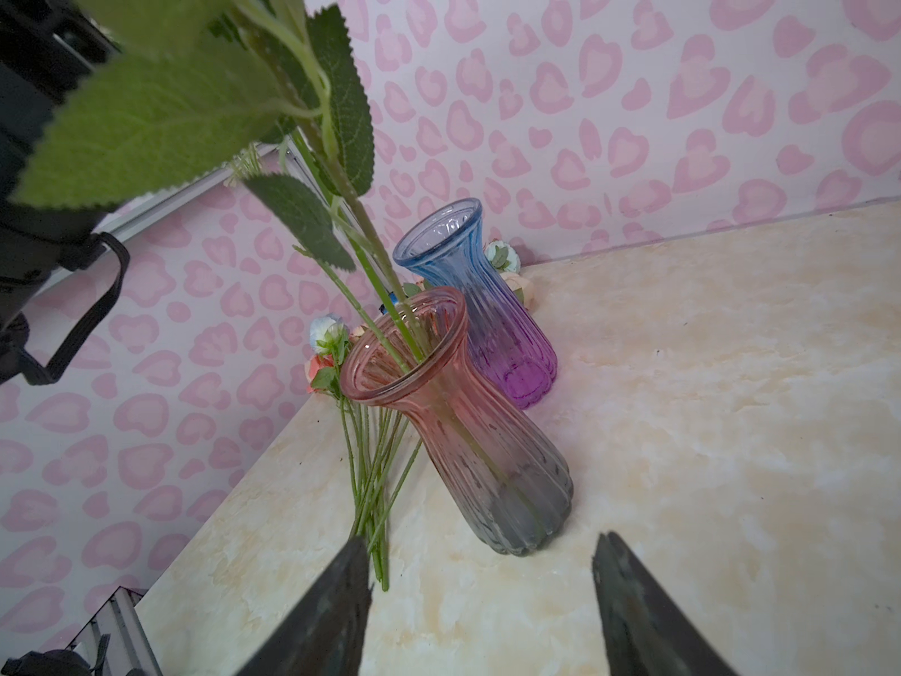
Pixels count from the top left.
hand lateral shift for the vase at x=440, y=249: 0.038 meters left.
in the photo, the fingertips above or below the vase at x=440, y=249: Below.
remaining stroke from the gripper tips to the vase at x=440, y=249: 0.273 meters.
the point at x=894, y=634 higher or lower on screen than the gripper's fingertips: Lower.
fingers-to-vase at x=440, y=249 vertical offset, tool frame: 0.004 meters up.
